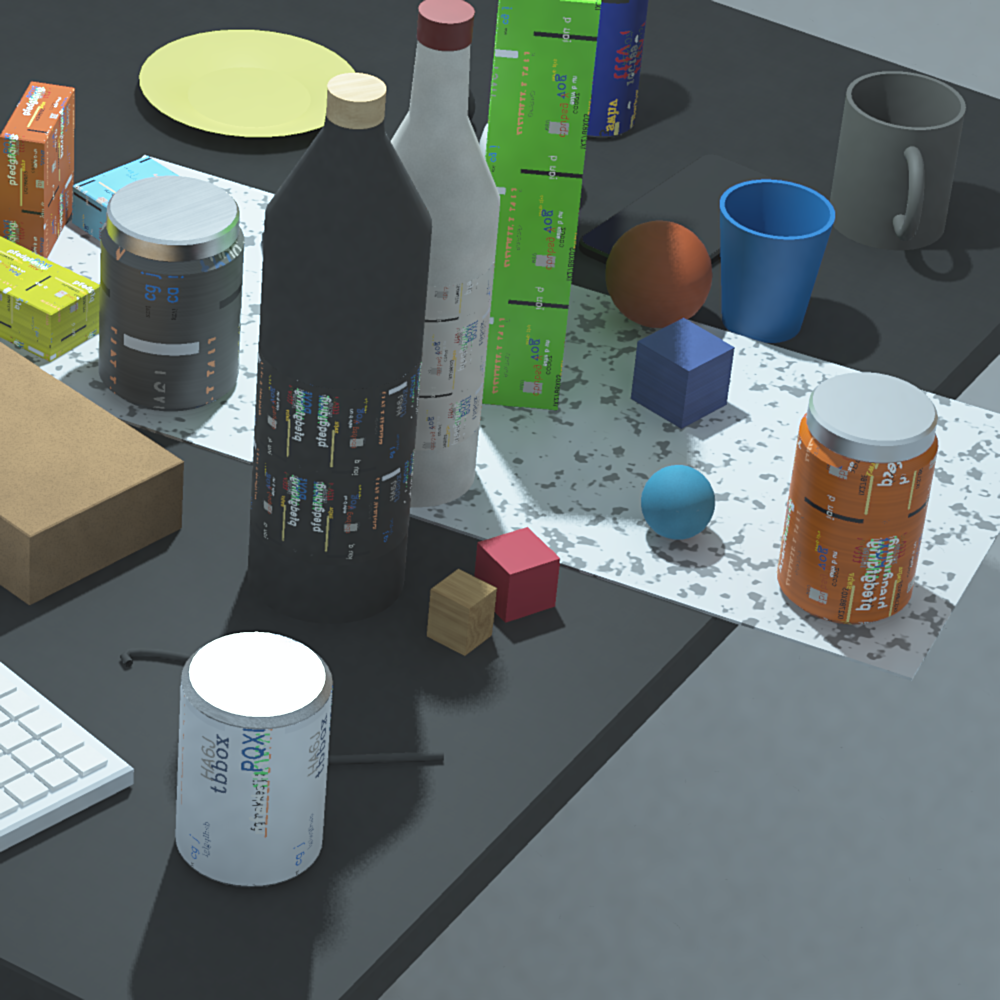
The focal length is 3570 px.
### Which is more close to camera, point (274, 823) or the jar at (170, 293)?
point (274, 823)

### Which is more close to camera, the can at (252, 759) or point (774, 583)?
can at (252, 759)

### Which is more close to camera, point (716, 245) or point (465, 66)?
point (465, 66)

